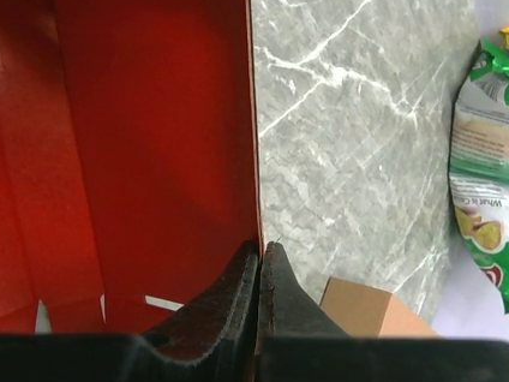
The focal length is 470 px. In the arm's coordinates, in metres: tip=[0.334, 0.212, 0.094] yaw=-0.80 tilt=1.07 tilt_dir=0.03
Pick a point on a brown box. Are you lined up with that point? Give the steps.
Brown box: at (366, 311)
Where the gripper would land if it went straight down: (110, 215)
Error right in the picture ≈ 0.168 m
Error up in the picture ≈ -0.092 m
Picture right, in the arm's axes = (cos(yaw), sin(yaw)) = (cos(-0.80), sin(-0.80)) = (0.697, -0.717)
Picture up, in the arm's axes = (-sin(yaw), cos(yaw)) = (0.717, 0.697)
Move = error right · picture right + error up · picture up = 0.168 · (0.697, -0.717) + (-0.092) · (0.717, 0.697) = (0.051, -0.185) m
Goal = tip + move = (0.334, 0.212) + (0.051, -0.185) = (0.385, 0.027) m
Distance to move = √(0.051² + (-0.185)²) = 0.192 m
Lined up (within 0.02 m)? 0.192 ≥ 0.02, so no
